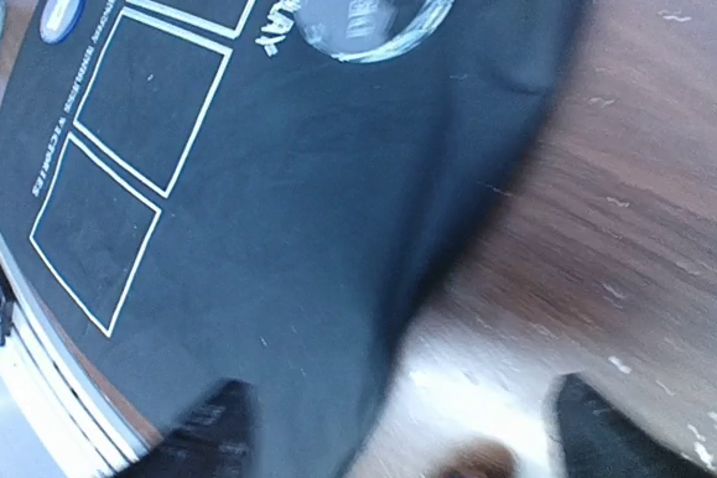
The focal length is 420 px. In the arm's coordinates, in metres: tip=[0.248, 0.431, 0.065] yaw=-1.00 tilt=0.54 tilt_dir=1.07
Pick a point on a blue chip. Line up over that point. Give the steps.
Blue chip: pixel (63, 8)
Going straight down, the gripper lands at: (442, 340)
Error right in the image ≈ -0.244 m
Error up in the image ≈ 0.182 m
Image right, in the arm's axes = (cos(yaw), sin(yaw)) = (cos(-1.00), sin(-1.00)) = (0.540, -0.841)
Image up, in the arm's axes = (-sin(yaw), cos(yaw)) = (0.841, 0.540)
Move = error right × image right + error up × image up = -0.244 × (0.540, -0.841) + 0.182 × (0.841, 0.540) = (0.021, 0.303) m
Target = tip + move = (0.248, 0.431) + (0.021, 0.303) = (0.269, 0.734) m
Distance to move = √(0.021² + 0.303²) = 0.304 m
Lined up to begin with (within 0.02 m)? 0.304 ≥ 0.02, so no
